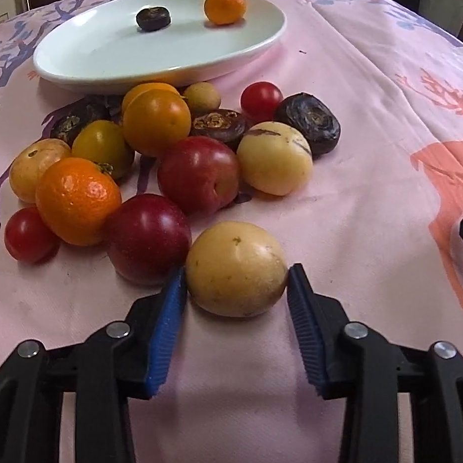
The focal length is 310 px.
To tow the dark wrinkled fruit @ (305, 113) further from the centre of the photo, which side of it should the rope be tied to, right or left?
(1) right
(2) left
(1) right
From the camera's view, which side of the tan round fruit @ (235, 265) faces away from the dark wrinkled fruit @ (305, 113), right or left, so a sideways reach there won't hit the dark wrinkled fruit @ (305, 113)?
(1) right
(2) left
(2) left
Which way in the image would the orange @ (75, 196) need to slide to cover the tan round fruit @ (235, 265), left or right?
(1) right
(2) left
(1) right
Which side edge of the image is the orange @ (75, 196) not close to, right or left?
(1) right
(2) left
(1) right
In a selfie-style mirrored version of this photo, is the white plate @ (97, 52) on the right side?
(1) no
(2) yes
(2) yes
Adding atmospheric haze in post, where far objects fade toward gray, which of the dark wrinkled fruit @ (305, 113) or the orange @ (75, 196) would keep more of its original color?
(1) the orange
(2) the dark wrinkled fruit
(1) the orange
